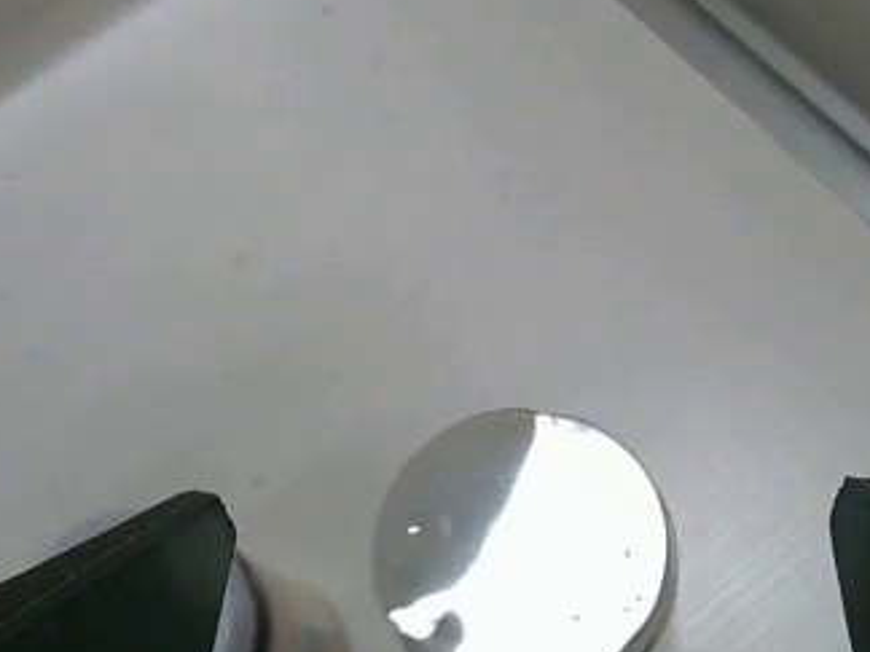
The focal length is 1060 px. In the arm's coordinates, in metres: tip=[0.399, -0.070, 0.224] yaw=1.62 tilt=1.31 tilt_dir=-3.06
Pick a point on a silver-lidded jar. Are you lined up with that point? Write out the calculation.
Silver-lidded jar: pixel (524, 546)
Going straight down, the gripper lands at: (574, 596)
Gap right in the image ≈ -0.010 m
Gap up in the image ≈ 0.009 m
Image right, in the arm's axes = (cos(yaw), sin(yaw)) = (cos(1.62), sin(1.62)) = (-0.049, 0.999)
Image up, in the arm's axes = (-sin(yaw), cos(yaw)) = (-0.999, -0.049)
Move = gap right × image right + gap up × image up = -0.010 × (-0.049, 0.999) + 0.009 × (-0.999, -0.049) = (-0.009, -0.010) m
New position = tip + move = (0.399, -0.070) + (-0.009, -0.010) = (0.390, -0.080) m
Length of the move = √((-0.009)² + (-0.010)²) = 0.013 m
Lined up (within 0.02 m)? 0.013 < 0.02, so yes
